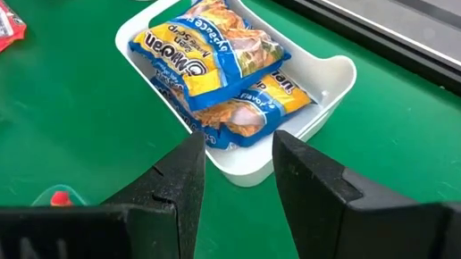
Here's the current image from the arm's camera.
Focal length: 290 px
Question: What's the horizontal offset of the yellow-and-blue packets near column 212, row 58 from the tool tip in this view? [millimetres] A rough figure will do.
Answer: left by 16 mm

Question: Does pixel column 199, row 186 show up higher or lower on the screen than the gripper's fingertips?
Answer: lower

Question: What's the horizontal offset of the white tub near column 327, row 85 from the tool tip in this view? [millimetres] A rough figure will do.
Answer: right by 90 mm

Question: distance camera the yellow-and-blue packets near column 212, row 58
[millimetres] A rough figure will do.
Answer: roughly 257 mm

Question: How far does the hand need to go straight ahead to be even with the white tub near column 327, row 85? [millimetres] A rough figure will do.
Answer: roughly 155 mm

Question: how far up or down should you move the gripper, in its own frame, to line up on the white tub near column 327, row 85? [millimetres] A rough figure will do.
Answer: down by 28 mm

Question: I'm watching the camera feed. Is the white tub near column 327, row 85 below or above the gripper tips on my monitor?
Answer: above

